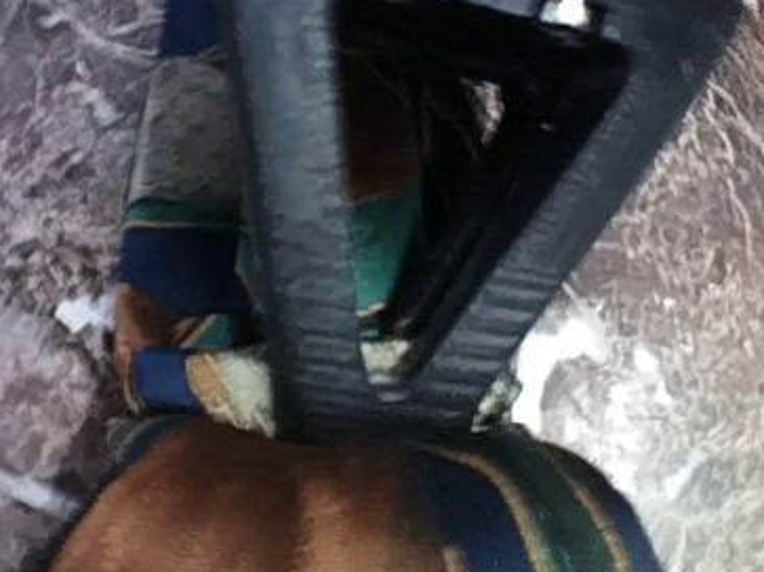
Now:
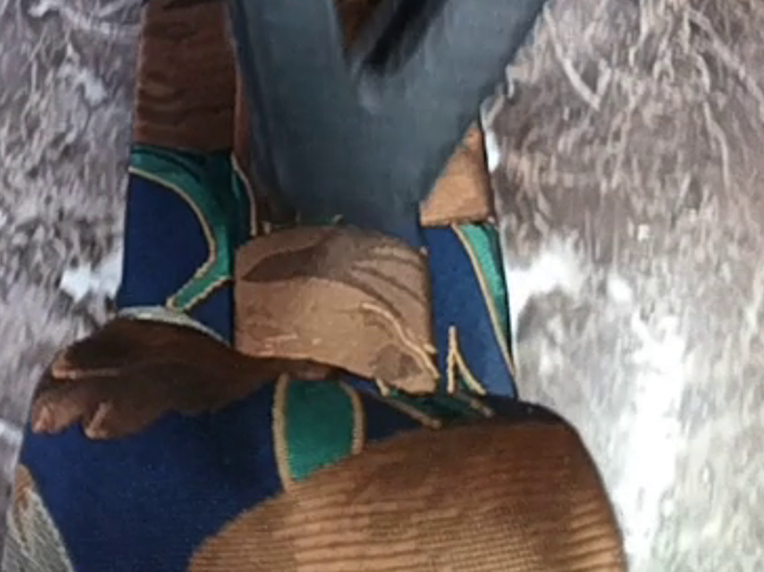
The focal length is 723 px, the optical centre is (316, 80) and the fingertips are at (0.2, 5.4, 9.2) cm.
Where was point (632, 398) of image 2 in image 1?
[655, 469]
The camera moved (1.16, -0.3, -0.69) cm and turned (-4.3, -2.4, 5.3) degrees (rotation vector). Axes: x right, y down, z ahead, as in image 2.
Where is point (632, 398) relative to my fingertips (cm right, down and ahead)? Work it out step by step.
In image 1: (655, 469)
Lens distortion: too large to triangulate
Depth ~ 10.6 cm
Right of the camera ~ 5.3 cm
Down from the camera ~ 5.4 cm
Offset = (right, down, depth) - fingertips = (5.3, 5.4, 10.6) - (0.2, 5.4, 9.2) = (5.1, 0.0, 1.4) cm
Is that point where the fingertips would close? no
